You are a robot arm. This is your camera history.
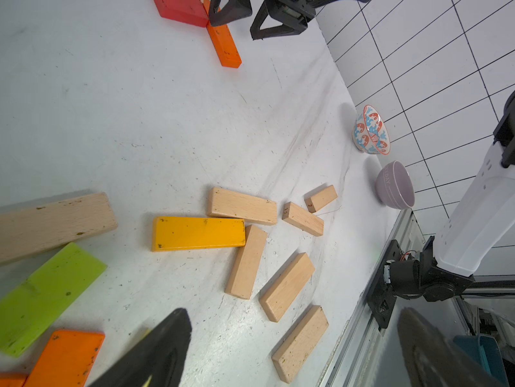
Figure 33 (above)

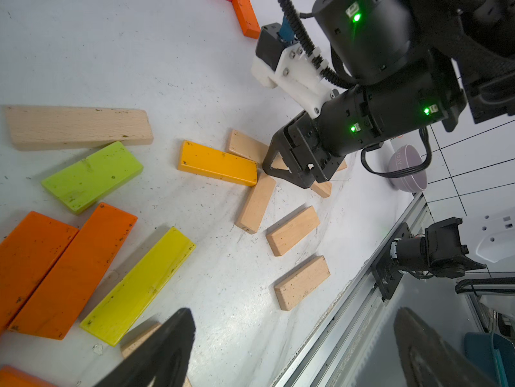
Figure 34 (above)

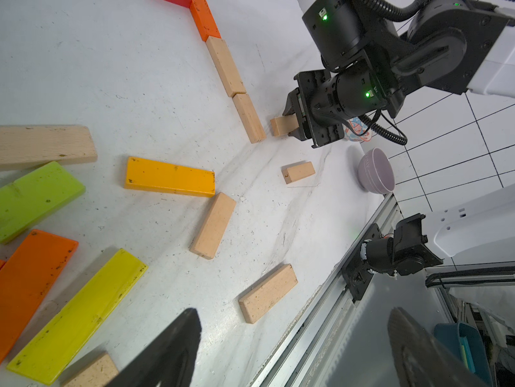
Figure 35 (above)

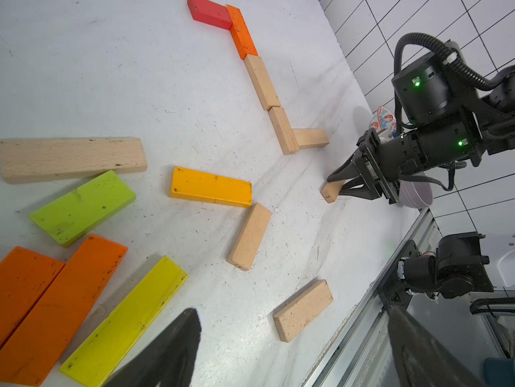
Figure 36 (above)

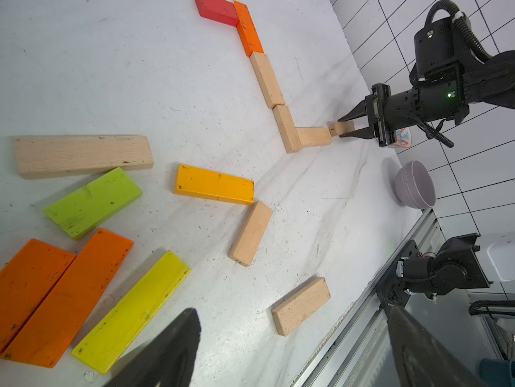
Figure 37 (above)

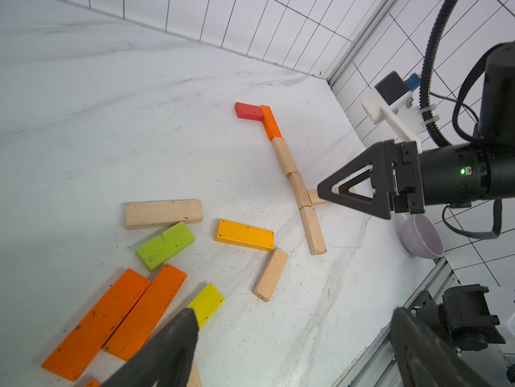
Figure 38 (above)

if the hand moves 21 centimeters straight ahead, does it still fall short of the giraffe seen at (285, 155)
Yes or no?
Yes
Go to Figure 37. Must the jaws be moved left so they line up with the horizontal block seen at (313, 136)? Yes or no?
No
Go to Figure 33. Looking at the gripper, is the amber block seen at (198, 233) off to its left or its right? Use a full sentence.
In the photo, the amber block seen at (198, 233) is found to the left of the gripper.
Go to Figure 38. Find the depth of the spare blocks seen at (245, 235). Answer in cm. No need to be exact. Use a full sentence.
Looking through the camera, the spare blocks seen at (245, 235) is about 33 centimeters away.
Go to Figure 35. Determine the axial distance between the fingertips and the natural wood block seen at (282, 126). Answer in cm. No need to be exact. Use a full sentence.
The natural wood block seen at (282, 126) lies ahead of the gripper tips, along the gripper axis, by 33 centimeters.
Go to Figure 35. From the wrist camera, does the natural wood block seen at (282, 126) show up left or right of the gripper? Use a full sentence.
The natural wood block seen at (282, 126) is positioned to the gripper's left.
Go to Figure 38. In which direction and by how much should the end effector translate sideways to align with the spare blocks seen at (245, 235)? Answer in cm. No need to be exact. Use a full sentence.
Centering the tool tip on the spare blocks seen at (245, 235) calls for a sideways translation of 7 centimeters to the left.
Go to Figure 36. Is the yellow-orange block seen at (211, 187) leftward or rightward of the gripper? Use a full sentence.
The lateral correction needed for the yellow-orange block seen at (211, 187) is to the left.
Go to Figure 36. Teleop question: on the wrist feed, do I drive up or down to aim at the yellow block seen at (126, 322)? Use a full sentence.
In the wrist camera image, pointing straight at the yellow block seen at (126, 322) requires the gripper to move down.
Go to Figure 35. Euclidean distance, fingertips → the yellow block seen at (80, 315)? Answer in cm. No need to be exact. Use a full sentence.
The Euclidean distance from the gripper fingertips to the yellow block seen at (80, 315) is 18 centimeters.
